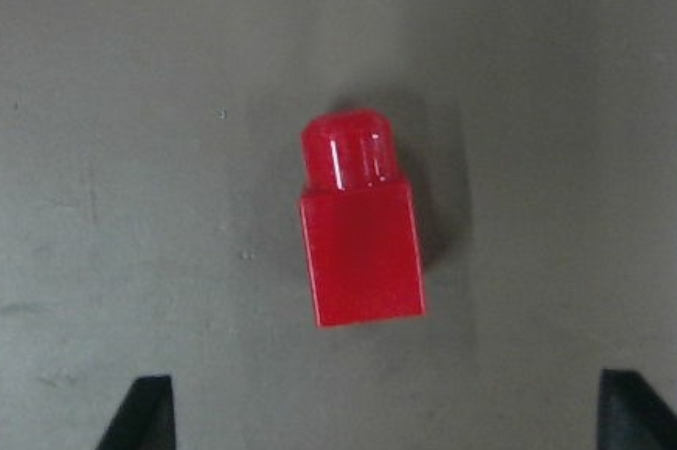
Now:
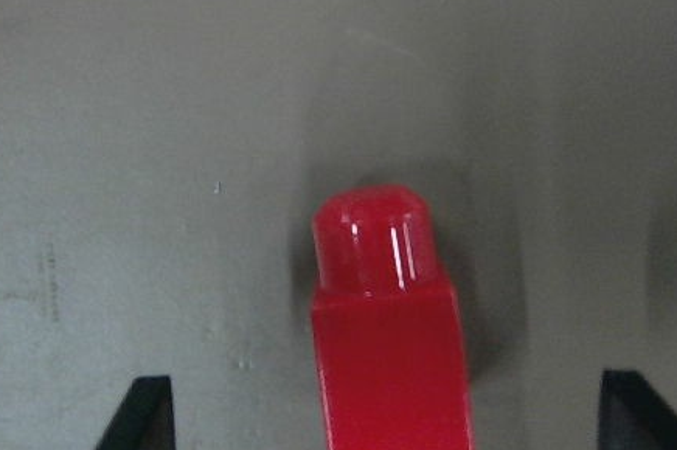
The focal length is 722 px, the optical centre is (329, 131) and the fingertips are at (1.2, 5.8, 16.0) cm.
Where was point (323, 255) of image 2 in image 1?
[309, 164]
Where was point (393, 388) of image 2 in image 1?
[363, 261]
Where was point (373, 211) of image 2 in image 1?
[347, 129]
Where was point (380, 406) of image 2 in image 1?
[353, 274]
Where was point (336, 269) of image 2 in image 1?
[318, 174]
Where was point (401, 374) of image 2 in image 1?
[369, 250]
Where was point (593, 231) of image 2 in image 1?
[524, 146]
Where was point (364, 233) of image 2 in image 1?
[340, 146]
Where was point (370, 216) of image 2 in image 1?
[345, 132]
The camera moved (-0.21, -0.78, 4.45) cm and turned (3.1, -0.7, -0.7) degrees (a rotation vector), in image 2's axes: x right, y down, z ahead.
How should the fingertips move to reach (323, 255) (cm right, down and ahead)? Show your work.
Match in image 1: (309, 164)
Lens distortion: small
Without the rotation = (309, 164) rotated by (-3.1, 0.7, 0.7) degrees = (317, 203)
Shift in y = 203 − 255 = -52 px
Pixels from centre = 203 − 131 = 72 px
Depth = (focal length × move down − pixels from centre × move ahead) ÷ shift = (722 × (-0.78) − 72 × 4.45) ÷ (-52) = (-563.16 − 320.4) ÷ (-52) = -883.56 ÷ (-52) = 17.0 cm
Right of the camera = (x − centre x) × depth ÷ focal length = (323 − 329) × 17.0 ÷ 722 = -0.1 cm
Down from the camera = (y − centre y) × depth ÷ focal length = (255 − 131) × 17.0 ÷ 722 = 2.9 cm
From the fingertips = (right, down, depth) − fingertips = (-0.1, 2.9, 17.0) − (1.2, 5.8, 16.0) = (-1.3, -2.9, 1.0) cm
Between the fingers? no
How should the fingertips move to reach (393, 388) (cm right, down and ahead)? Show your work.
Match in image 1: (363, 261)
Lens distortion: small
Without the rotation = (363, 261) rotated by (-3.1, 0.7, 0.7) degrees = (370, 302)
Shift in y = 302 − 388 = -86 px
Pixels from centre = 302 − 131 = 171 px
Depth = (focal length × move down − pixels from centre × move ahead) ÷ shift = (722 × (-0.78) − 171 × 4.45) ÷ (-86) = (-563.16 − 760.95) ÷ (-86) = -1324.11 ÷ (-86) = 15.4 cm
Right of the camera = (x − centre x) × depth ÷ focal length = (393 − 329) × 15.4 ÷ 722 = 1.4 cm
Down from the camera = (y − centre y) × depth ÷ focal length = (388 − 131) × 15.4 ÷ 722 = 5.5 cm
From the fingertips = (right, down, depth) − fingertips = (1.4, 5.5, 15.4) − (1.2, 5.8, 16.0) = (0.2, -0.3, -0.6) cm
Between the fingers? yes
